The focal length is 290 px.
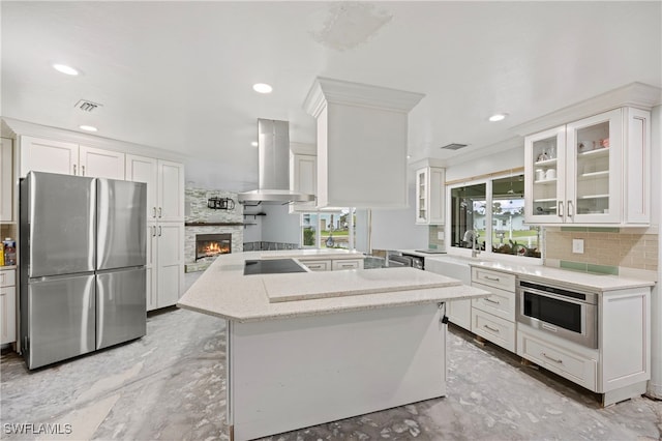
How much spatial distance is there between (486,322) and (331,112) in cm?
262

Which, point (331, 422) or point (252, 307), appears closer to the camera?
point (252, 307)

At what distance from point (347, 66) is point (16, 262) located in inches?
144

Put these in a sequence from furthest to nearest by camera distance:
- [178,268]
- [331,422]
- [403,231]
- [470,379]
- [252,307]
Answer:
[403,231] > [178,268] > [470,379] > [331,422] > [252,307]

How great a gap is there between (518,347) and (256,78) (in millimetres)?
3154

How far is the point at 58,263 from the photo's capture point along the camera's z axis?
262cm

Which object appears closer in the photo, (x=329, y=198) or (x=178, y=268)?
(x=329, y=198)

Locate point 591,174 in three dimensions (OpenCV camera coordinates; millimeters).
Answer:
(2166, -383, 2381)

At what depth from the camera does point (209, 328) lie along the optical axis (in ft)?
11.5

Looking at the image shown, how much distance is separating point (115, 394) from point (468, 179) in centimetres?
447

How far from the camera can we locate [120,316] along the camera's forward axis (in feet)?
9.84

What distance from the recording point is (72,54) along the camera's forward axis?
1653 mm

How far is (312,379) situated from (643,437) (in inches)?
81.0

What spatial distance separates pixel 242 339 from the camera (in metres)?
1.60

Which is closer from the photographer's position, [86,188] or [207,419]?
[207,419]

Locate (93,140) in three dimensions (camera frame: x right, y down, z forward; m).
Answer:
(-2.70, -0.91, 3.26)

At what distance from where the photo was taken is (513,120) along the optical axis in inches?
107

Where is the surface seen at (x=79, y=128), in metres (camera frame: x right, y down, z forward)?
(-2.63, -0.96, 2.99)

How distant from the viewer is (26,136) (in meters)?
2.86

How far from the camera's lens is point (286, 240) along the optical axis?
30.2 feet

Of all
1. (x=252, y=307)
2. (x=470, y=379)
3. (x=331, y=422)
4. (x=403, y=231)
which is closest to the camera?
(x=252, y=307)

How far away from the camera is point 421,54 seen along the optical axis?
1.65 metres

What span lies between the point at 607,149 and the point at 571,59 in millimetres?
1022
